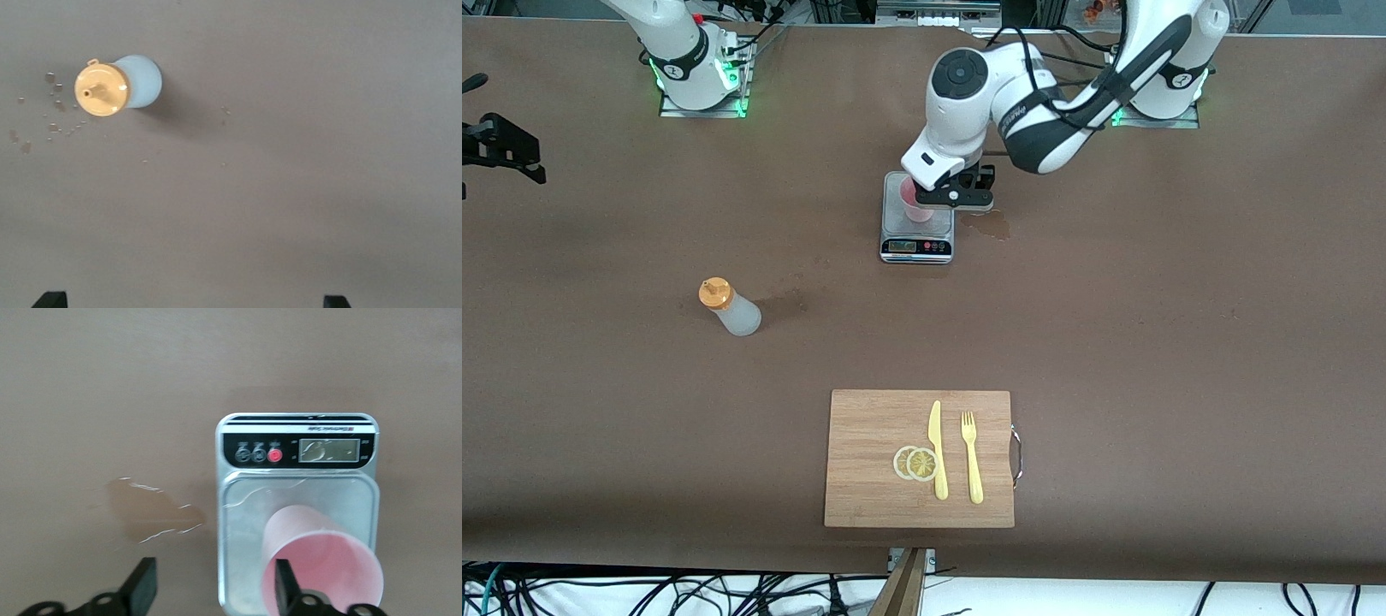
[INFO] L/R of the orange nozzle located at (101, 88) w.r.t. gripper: left
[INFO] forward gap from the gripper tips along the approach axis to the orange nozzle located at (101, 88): 11 in
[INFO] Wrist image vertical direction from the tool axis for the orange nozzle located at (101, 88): up
